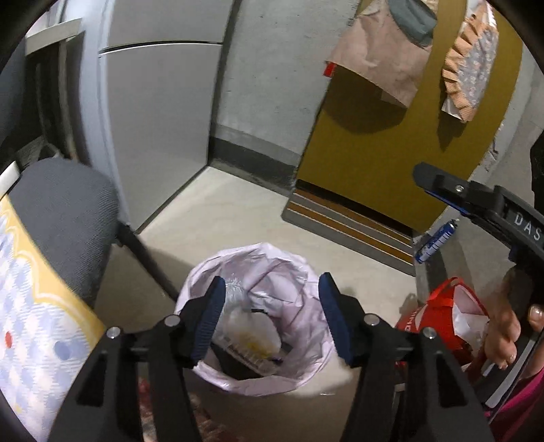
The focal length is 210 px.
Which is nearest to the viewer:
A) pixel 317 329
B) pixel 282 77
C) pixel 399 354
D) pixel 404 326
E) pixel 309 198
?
pixel 399 354

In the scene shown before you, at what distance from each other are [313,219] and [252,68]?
0.71 m

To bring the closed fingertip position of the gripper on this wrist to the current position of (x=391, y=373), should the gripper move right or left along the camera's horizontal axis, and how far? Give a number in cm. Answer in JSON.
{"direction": "right", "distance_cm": 3.8}

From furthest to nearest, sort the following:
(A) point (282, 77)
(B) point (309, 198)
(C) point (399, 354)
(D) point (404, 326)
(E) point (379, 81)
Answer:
(B) point (309, 198) → (A) point (282, 77) → (D) point (404, 326) → (E) point (379, 81) → (C) point (399, 354)

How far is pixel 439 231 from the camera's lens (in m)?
0.79

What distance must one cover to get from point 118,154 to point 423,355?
2.077 feet

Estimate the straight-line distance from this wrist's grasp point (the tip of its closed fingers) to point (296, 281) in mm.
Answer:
294

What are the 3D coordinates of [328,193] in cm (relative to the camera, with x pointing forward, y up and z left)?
(102.7, 17.9, -28.9)

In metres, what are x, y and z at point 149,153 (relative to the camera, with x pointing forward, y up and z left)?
(0.539, 0.235, 0.378)

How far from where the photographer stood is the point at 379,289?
740 mm

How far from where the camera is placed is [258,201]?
35.80 inches

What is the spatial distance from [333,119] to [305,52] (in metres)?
0.29

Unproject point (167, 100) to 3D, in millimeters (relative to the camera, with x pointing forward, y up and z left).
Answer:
(485, 388, 314)

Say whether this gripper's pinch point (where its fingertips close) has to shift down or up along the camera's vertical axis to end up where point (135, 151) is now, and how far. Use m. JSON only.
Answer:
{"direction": "up", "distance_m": 0.255}

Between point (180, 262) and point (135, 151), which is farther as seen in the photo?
point (180, 262)

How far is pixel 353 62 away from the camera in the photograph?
1.354 feet

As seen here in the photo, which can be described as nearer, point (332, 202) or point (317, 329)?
point (317, 329)

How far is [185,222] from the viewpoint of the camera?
2.424 ft

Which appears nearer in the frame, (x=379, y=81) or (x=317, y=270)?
(x=379, y=81)

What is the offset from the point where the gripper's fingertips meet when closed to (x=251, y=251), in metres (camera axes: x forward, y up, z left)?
(0.262, -0.007, 0.037)

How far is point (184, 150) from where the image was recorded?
72.2 centimetres

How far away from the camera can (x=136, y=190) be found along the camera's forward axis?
21.89 inches

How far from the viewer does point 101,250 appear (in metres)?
0.13

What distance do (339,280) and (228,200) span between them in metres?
0.55

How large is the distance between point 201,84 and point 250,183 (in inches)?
20.29

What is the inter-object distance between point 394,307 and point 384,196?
485 millimetres

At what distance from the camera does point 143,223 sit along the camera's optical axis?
0.67 m
